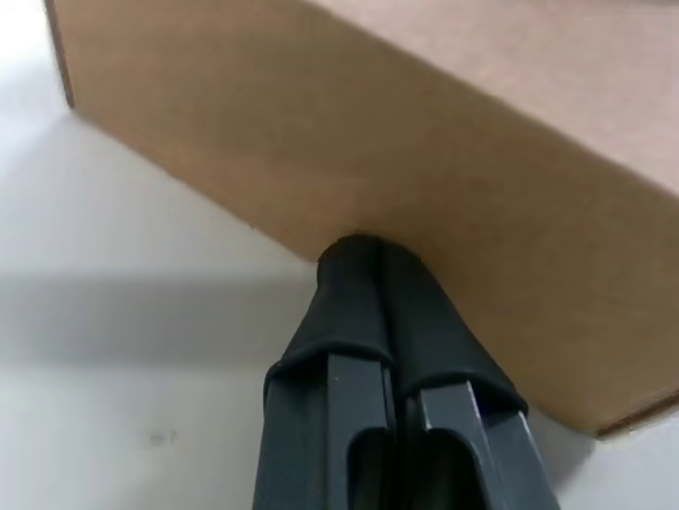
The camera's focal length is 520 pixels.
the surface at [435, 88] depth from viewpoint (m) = 0.070
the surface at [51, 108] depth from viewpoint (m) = 0.120
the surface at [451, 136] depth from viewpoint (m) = 0.073
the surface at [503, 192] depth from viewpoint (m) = 0.074
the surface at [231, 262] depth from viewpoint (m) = 0.107
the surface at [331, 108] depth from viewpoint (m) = 0.079
